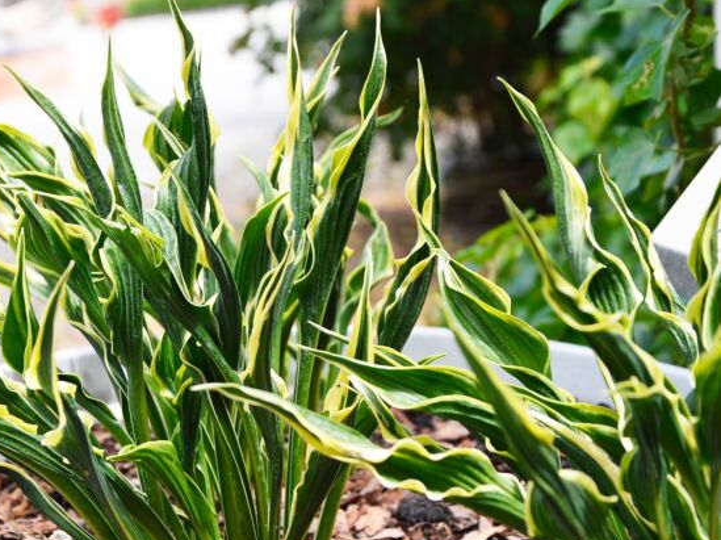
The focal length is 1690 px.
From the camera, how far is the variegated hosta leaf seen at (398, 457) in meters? The depth is 0.774 meters.
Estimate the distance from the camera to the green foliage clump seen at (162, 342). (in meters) Looks like 0.977 meters.
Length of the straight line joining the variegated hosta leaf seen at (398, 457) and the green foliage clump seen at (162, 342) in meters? They're about 0.238 meters apart.
